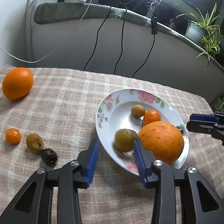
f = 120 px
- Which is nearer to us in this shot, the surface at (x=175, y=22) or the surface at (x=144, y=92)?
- The surface at (x=144, y=92)
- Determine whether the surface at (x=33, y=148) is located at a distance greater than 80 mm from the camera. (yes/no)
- Yes
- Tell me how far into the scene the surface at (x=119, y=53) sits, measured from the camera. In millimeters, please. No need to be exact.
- About 396 mm
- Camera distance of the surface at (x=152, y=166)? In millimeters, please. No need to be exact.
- About 74 mm
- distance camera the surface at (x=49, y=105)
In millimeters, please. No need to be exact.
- About 199 mm
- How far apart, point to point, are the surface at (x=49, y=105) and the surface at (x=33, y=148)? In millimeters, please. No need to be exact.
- About 97 mm
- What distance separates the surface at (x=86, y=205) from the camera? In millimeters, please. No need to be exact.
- About 108 mm
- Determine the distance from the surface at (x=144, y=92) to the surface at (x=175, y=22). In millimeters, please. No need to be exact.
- About 1124 mm
